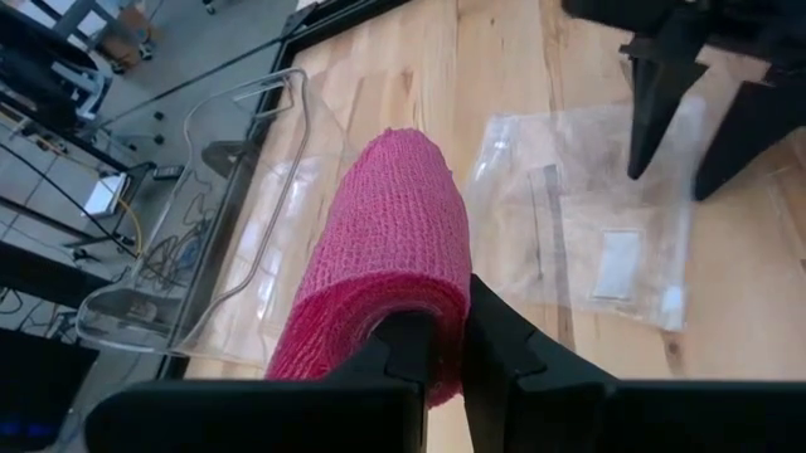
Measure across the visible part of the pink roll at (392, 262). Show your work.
Actual size ~ 3.8 cm
Edges: (314, 250), (469, 275)
Apparent size = sqrt((469 - 314)**2 + (275 - 250)**2) = 157 px
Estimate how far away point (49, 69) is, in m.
2.479
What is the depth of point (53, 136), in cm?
244.9
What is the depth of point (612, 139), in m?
0.303
